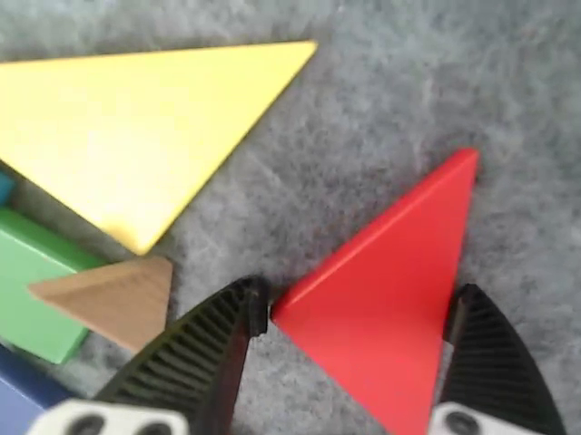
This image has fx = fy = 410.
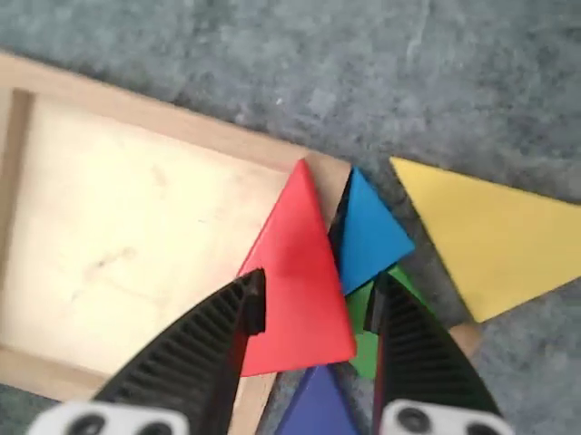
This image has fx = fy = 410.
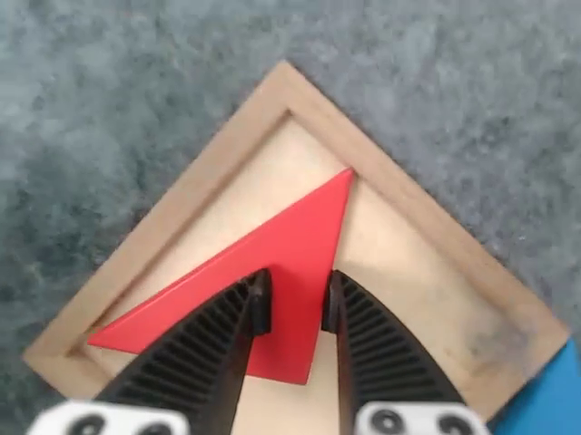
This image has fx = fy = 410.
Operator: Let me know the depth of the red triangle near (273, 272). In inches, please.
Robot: 4.9
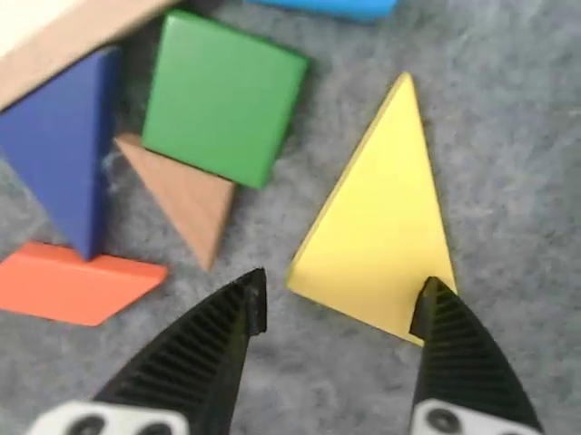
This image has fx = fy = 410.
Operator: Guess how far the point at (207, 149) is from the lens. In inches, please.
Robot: 4.5
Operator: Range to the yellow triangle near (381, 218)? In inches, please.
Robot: 5.0
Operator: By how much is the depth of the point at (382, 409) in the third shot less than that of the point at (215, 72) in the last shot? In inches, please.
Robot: 1.2
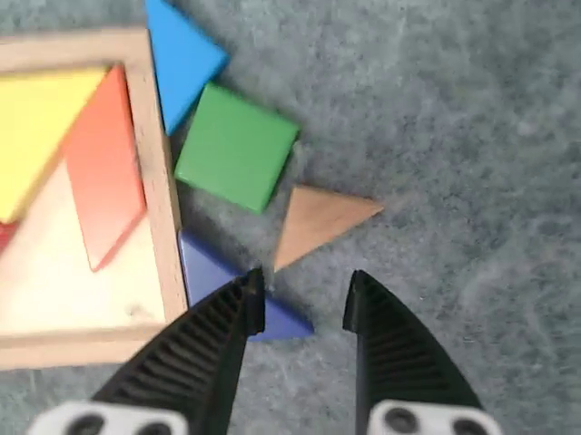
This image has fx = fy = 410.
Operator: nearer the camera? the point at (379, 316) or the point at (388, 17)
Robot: point at (379, 316)
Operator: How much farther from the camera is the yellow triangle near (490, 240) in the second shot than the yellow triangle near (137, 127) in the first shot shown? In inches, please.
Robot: 1.8
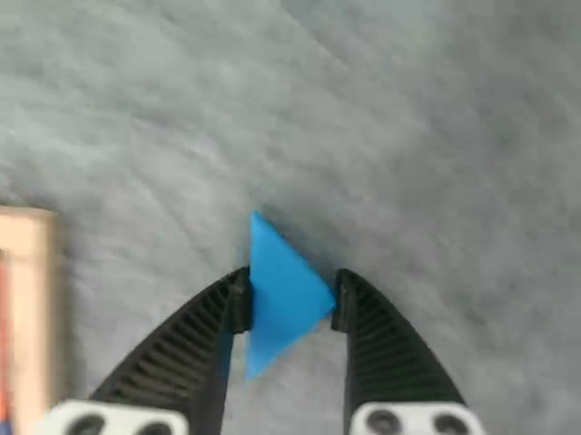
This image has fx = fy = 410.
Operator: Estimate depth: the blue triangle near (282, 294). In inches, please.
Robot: 4.6
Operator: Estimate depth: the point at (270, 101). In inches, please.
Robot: 4.6
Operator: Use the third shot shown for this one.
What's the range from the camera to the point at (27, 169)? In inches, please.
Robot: 5.2
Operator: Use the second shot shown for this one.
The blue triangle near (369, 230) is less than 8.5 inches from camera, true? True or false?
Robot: True.
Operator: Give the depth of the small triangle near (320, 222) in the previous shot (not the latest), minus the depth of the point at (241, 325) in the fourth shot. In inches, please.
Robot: 2.0
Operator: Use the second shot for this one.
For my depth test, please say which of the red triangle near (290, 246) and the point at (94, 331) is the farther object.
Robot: point at (94, 331)
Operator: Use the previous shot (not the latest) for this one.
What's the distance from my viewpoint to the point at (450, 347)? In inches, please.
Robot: 6.9
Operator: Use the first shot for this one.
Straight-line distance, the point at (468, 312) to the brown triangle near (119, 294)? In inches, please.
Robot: 3.5
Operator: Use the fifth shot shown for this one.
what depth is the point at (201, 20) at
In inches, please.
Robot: 5.9
